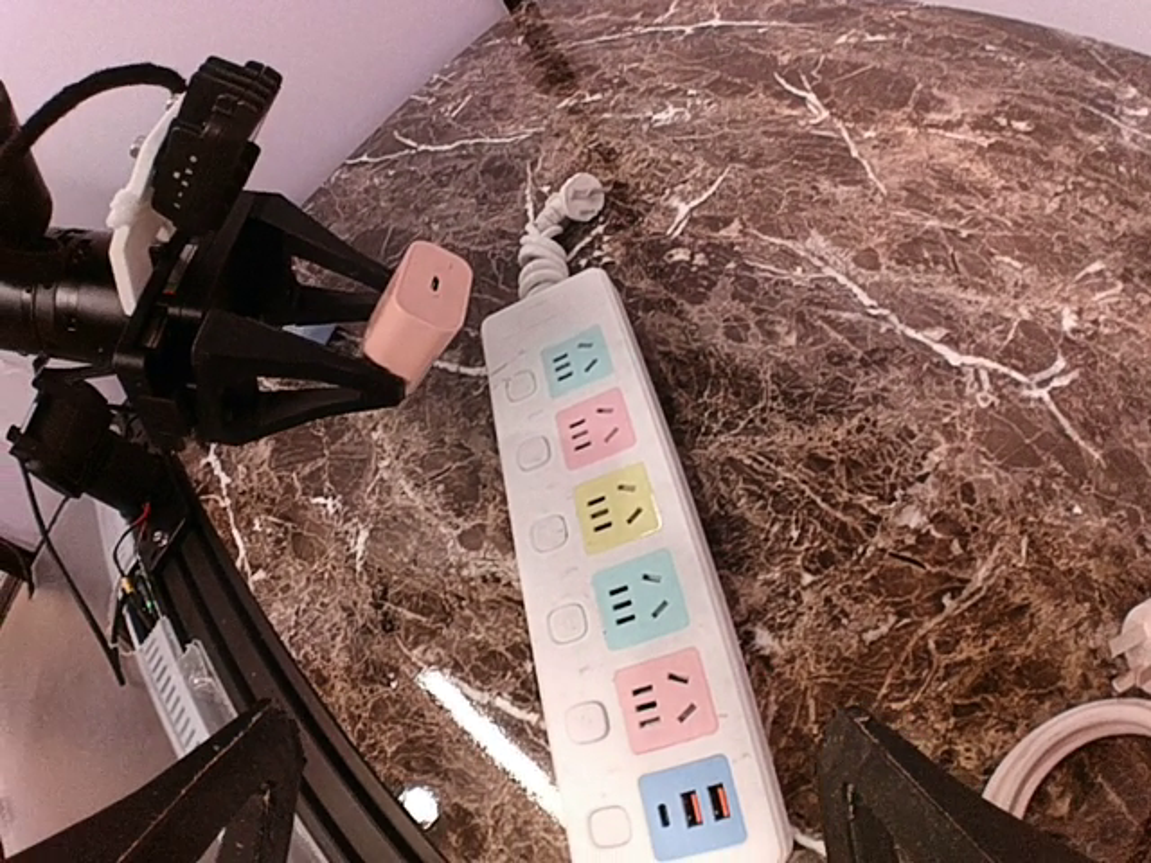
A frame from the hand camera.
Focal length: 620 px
With x counting up from the image's left edge, would assigning the strip's x to the plug by mistake give an x that is too large or too small?
too large
Splitting the image with a vertical line between the strip and the plug, is the plug in the left or right part?
left
With image rows numbered from the top starting at zero, is the row number of the strip smaller than that of the plug?
no
